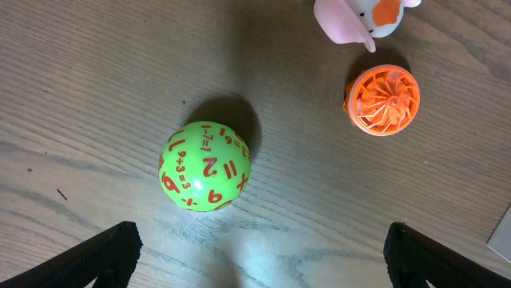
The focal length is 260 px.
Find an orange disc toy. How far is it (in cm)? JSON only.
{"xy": [382, 101], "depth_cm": 18.6}
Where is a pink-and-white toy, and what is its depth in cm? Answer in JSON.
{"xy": [355, 20], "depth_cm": 16.0}
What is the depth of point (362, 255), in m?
0.246
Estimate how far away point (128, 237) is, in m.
0.090
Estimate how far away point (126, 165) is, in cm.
23.0
